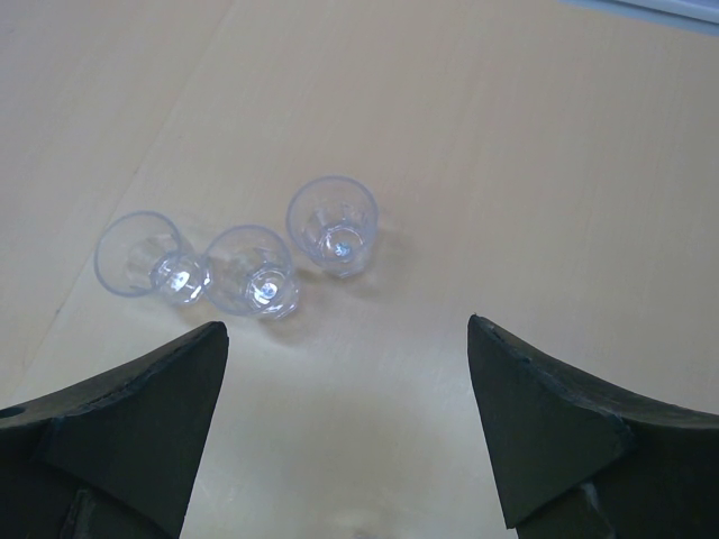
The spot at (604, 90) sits 401 mm from the camera.
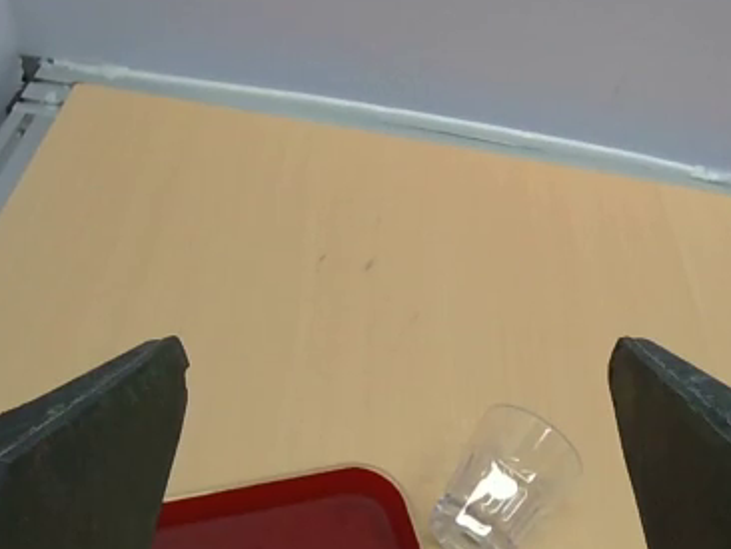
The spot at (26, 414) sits 108 mm from the camera.
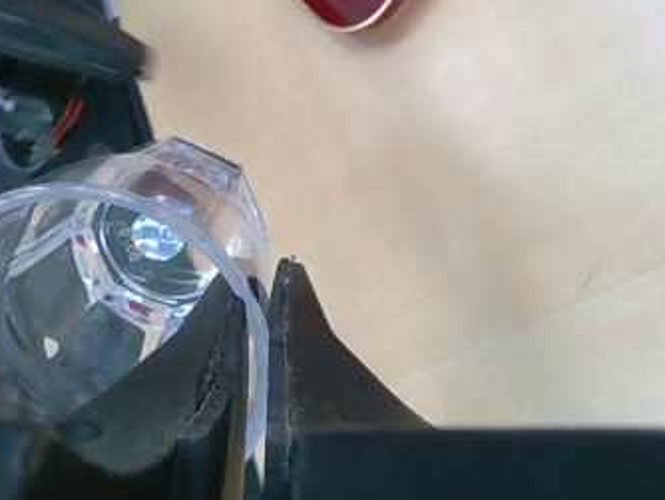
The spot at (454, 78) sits 382 mm from the camera.
